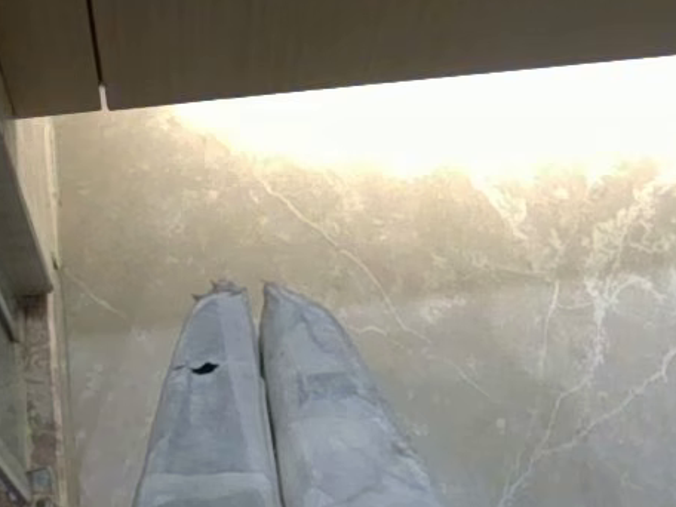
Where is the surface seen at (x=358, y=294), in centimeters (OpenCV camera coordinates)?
(1.1, 3.5, 80.8)

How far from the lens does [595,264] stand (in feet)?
2.790

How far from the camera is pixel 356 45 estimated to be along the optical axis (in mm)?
611

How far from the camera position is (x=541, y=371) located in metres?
0.800

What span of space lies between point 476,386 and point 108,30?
408 millimetres

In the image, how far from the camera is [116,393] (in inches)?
28.91

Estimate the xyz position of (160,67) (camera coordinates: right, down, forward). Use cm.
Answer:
(-11.1, -11.3, 59.1)

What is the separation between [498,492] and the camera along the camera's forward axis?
74.8cm

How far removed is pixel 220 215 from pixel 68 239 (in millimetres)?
130

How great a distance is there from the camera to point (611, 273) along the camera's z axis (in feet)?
2.786

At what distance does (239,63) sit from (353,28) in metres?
0.071

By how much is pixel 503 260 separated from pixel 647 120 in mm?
196

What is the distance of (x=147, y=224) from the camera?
2.648ft

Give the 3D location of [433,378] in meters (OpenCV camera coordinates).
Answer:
(0.071, 0.101, 0.783)

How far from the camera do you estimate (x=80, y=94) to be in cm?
59.3

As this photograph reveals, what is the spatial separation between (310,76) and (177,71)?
0.087 m

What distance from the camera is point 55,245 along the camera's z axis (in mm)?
766
